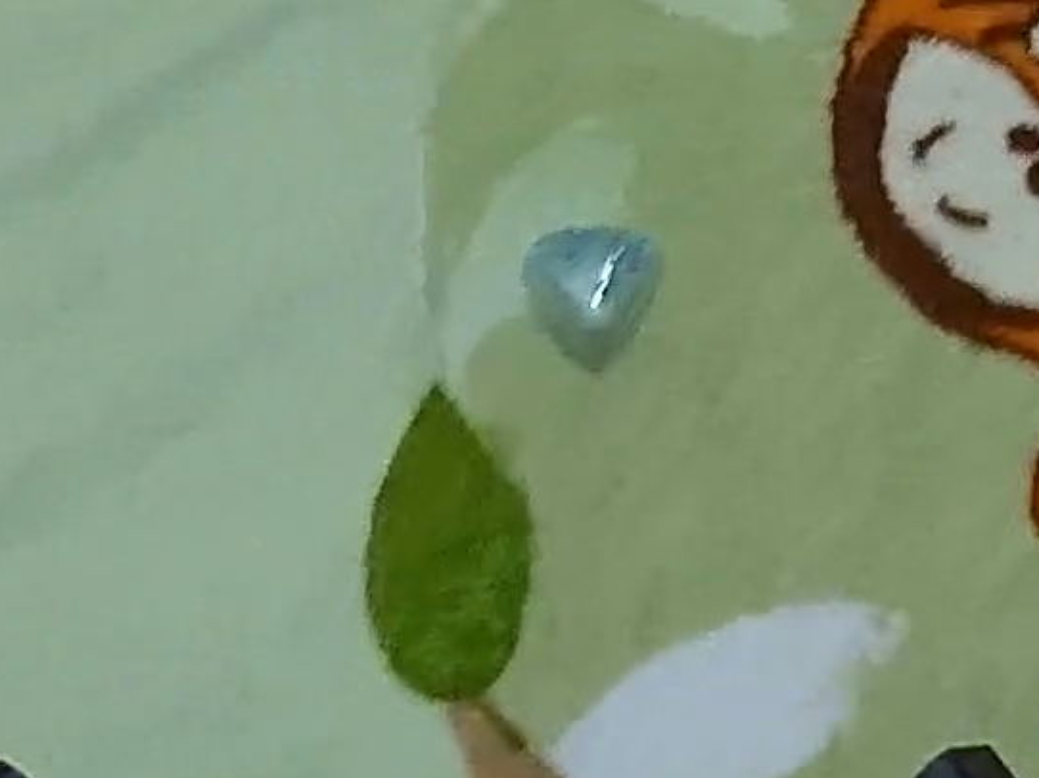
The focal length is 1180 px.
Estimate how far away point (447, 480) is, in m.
0.342
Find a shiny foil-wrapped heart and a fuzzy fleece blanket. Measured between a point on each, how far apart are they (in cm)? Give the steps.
Shiny foil-wrapped heart: at (589, 296), depth: about 33.5 cm
Fuzzy fleece blanket: at (52, 230), depth: about 38.2 cm
Difference across the image: about 18.0 cm
Depth difference = 38.2 - 33.5 = 4.7 cm
Total distance = sqrt(difference across the image^2 + depth difference^2) = sqrt(18.0^2 + 4.7^2) = 18.6 cm
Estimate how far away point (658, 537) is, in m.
0.329
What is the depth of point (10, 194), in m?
0.388
